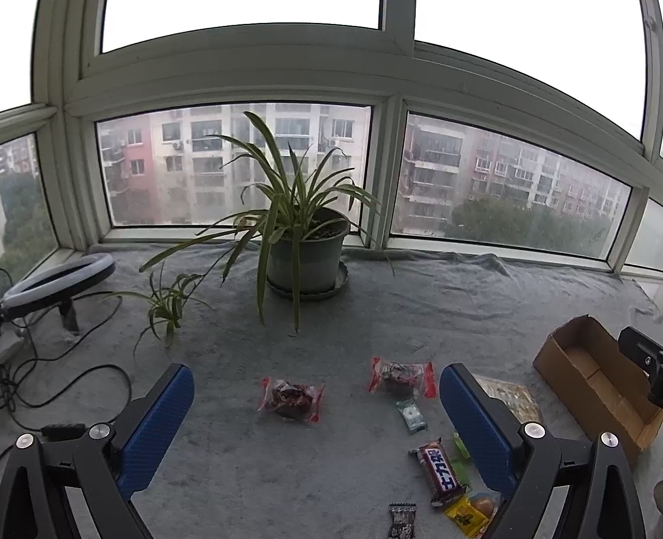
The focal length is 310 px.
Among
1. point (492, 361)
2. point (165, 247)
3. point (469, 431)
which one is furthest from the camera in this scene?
point (165, 247)

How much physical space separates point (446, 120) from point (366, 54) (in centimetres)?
22.4

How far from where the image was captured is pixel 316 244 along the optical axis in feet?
1.47

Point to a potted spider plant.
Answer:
(305,247)

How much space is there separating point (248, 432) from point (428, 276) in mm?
454

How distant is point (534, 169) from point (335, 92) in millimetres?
514

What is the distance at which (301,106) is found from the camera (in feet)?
1.78

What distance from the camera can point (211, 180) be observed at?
61.9 centimetres

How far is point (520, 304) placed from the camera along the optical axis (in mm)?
547

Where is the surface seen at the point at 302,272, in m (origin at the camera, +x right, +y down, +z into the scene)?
(-0.046, 0.005, 0.482)

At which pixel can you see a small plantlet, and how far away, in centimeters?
[168,304], 40.0 centimeters

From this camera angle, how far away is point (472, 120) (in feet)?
1.73

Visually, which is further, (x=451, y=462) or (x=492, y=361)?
(x=492, y=361)

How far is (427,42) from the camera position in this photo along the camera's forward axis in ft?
1.56

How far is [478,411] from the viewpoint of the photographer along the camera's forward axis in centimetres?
8.0

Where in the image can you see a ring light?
(59, 281)

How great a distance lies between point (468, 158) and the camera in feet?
2.00

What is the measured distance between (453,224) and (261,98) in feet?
1.68

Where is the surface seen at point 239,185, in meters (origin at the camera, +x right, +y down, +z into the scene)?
(-0.198, -0.184, 0.630)

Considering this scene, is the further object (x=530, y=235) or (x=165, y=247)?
(x=530, y=235)
